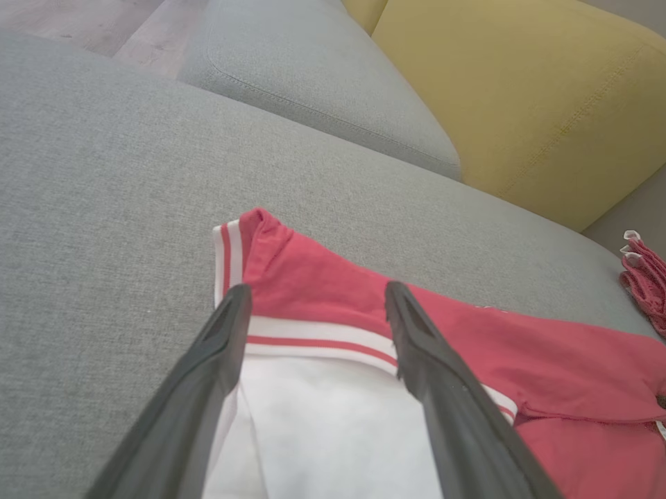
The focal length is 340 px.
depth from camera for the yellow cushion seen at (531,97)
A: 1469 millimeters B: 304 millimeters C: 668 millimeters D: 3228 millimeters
C
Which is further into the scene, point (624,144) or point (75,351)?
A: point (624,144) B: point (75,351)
A
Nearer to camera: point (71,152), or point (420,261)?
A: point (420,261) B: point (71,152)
B
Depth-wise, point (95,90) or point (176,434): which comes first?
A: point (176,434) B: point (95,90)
A
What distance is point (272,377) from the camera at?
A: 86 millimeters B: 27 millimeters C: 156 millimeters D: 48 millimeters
C
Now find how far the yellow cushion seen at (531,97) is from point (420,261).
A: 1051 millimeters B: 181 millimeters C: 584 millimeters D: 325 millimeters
C
